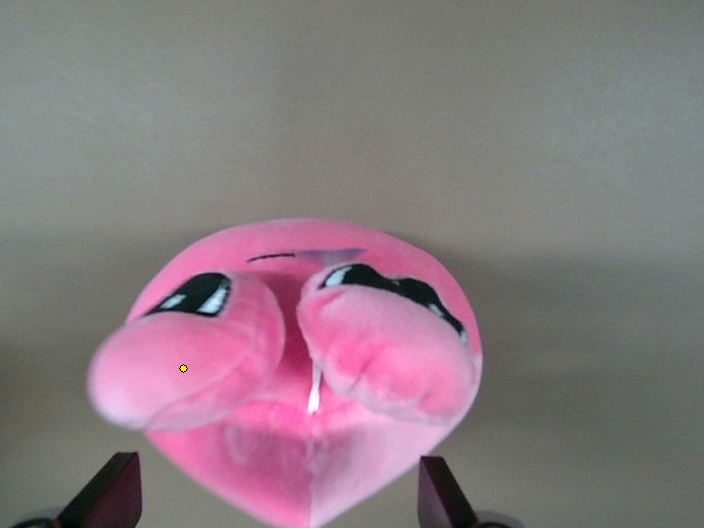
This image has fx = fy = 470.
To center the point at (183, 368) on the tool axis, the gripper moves 2 cm to the left and 5 cm up.
